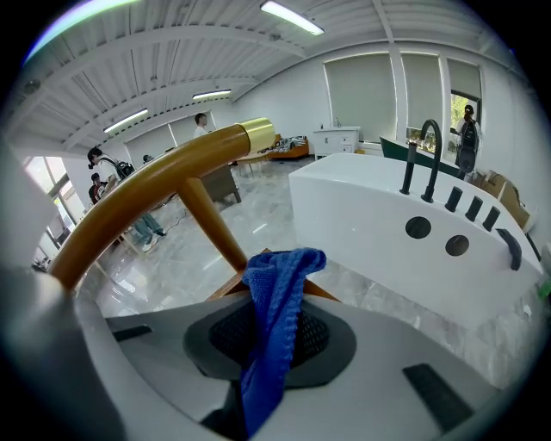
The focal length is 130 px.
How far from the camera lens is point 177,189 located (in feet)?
0.254

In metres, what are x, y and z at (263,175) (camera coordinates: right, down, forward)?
(-0.195, -1.203, 2.836)

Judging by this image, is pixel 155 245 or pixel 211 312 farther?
pixel 155 245

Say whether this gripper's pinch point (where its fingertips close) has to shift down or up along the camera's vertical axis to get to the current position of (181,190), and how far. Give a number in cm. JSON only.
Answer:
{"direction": "up", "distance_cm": 7.9}

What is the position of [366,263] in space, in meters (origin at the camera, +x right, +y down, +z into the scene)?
(0.554, 0.210, 0.664)

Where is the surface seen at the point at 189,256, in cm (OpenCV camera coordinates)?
(-86.7, 29.1, 123.1)

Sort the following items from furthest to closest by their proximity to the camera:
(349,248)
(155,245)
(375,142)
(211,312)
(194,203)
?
1. (375,142)
2. (155,245)
3. (349,248)
4. (194,203)
5. (211,312)

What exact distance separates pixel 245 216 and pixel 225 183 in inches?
22.71

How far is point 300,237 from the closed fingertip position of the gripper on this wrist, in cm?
92.6

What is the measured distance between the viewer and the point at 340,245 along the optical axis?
74.6cm

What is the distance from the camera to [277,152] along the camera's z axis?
3452 mm

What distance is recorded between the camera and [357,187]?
1.606 ft

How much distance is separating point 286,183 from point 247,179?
1069 millimetres

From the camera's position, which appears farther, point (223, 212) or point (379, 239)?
point (223, 212)

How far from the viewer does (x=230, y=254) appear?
0.126m

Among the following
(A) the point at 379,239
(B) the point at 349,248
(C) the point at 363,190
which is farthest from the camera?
(B) the point at 349,248

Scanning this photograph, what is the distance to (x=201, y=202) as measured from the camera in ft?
0.299

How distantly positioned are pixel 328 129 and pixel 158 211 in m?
4.537

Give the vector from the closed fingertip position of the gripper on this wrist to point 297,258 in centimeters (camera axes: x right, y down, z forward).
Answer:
(2.4, -3.2, -1.7)

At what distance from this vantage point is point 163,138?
309.7 centimetres

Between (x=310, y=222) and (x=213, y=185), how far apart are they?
1364mm

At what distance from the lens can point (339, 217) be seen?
643 millimetres

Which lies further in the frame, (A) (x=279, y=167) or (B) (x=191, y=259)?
(A) (x=279, y=167)

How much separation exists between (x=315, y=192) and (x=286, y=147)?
10.641 ft

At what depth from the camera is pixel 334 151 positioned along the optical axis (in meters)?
2.555

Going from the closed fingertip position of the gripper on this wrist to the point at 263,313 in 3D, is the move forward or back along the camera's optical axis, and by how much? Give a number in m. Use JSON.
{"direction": "back", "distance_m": 0.029}

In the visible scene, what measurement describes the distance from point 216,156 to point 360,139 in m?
3.790
